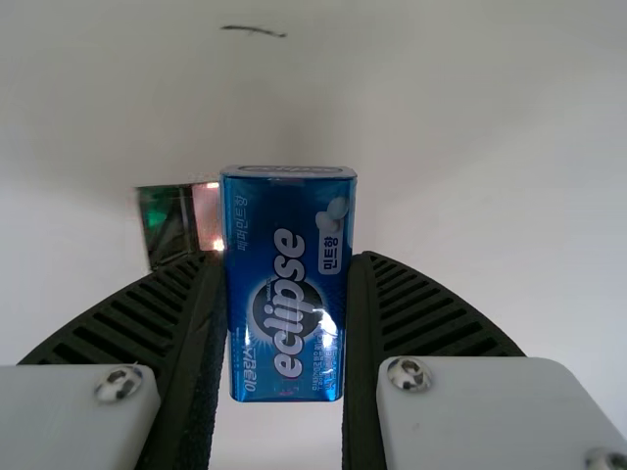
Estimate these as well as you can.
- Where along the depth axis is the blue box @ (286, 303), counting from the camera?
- About 11.8 centimetres.
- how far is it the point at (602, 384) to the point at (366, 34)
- About 22.5 centimetres.
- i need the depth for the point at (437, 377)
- About 6.6 centimetres.
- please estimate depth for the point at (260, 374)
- About 12.4 centimetres.
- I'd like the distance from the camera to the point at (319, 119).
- About 15.1 centimetres.
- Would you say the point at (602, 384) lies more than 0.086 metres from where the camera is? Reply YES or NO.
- YES.
